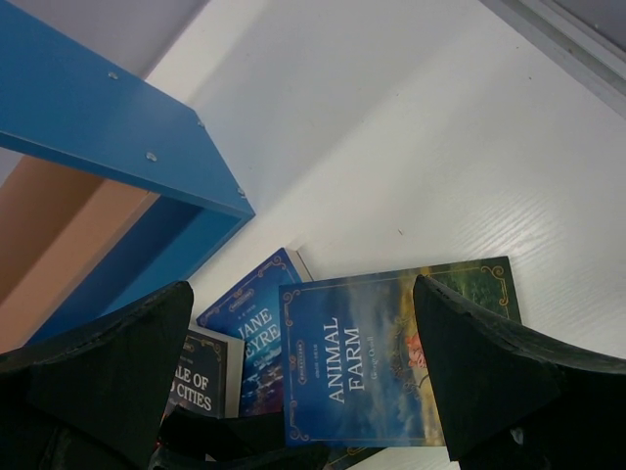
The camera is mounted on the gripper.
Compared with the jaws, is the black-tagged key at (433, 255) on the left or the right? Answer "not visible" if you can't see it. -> not visible
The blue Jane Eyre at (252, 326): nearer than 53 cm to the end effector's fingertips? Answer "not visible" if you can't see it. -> Yep.
